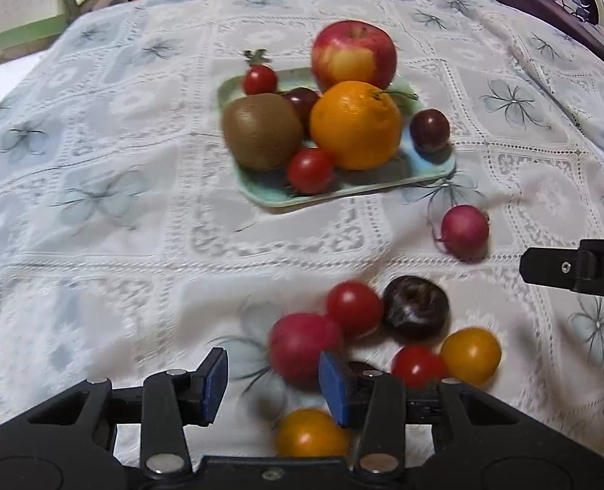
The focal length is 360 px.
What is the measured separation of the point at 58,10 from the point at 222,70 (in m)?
0.525

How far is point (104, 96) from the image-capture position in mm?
314

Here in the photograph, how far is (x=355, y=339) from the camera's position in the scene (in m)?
0.213

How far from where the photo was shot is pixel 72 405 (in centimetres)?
7.4

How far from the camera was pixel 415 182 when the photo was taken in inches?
11.22

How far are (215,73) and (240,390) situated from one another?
28.8 cm

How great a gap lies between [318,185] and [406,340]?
12.1 centimetres

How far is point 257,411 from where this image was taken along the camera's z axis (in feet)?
0.602

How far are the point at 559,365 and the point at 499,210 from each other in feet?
0.446

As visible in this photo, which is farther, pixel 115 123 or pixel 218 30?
pixel 218 30

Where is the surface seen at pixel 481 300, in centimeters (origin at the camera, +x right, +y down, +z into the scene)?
(12.8, 3.7, 23.4)

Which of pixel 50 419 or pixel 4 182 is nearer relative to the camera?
pixel 50 419

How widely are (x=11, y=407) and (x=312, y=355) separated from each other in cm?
19.4

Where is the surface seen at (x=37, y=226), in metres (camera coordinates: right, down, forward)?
(-0.194, -0.018, 0.217)

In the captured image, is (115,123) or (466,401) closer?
(466,401)

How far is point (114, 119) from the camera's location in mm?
291

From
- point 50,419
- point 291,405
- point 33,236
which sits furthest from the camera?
point 33,236

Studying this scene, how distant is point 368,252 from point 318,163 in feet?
0.234

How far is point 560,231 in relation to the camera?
273 mm

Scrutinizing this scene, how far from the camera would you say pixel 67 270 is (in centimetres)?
20.5

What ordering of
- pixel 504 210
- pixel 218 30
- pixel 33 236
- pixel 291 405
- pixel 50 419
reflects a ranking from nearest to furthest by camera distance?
pixel 50 419 < pixel 291 405 < pixel 33 236 < pixel 504 210 < pixel 218 30

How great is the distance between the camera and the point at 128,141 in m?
0.279

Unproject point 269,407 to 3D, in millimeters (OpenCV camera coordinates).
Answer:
(-17, 90, 187)
